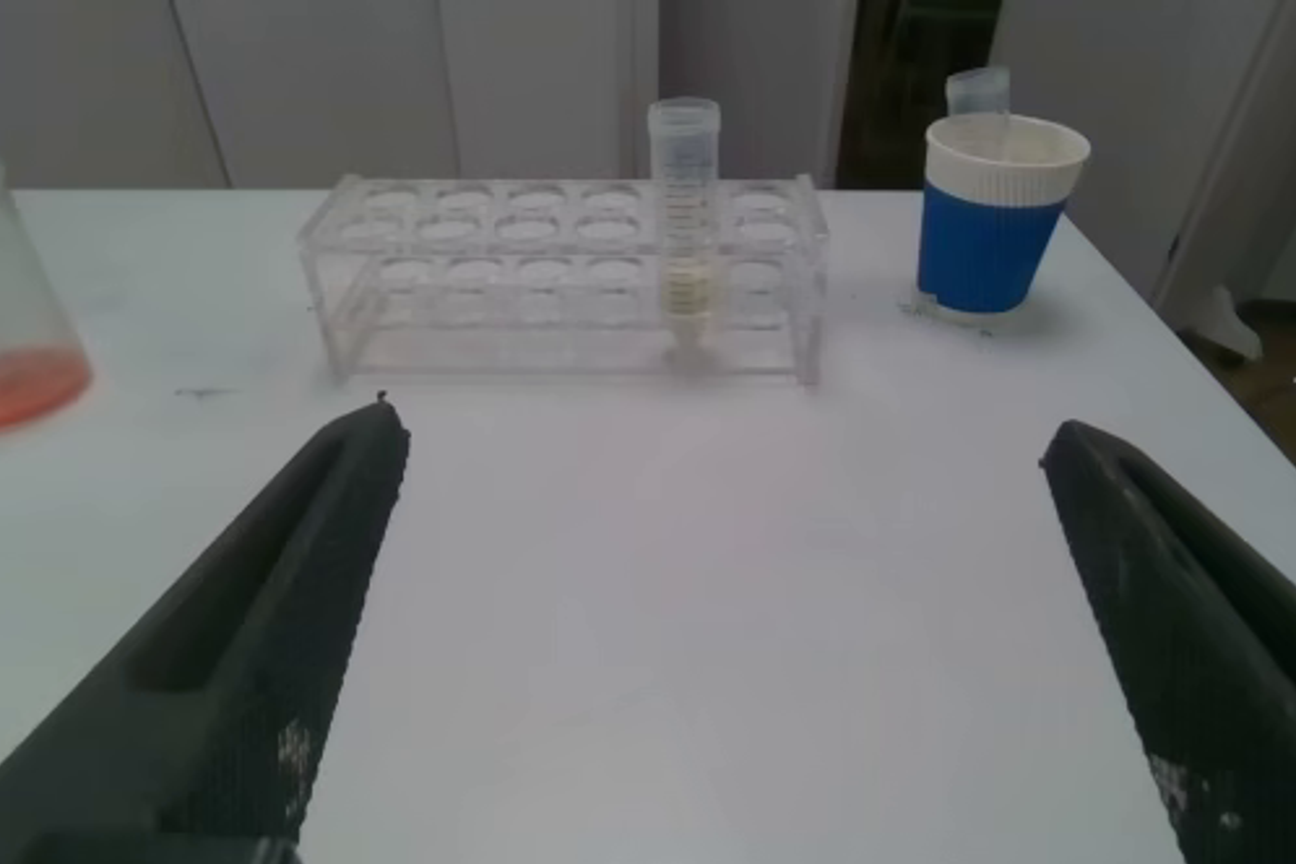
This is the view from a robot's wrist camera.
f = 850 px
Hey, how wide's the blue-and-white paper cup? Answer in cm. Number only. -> 6.2
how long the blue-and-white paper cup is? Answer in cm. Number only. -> 10.1
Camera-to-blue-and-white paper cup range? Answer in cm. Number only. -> 41.7
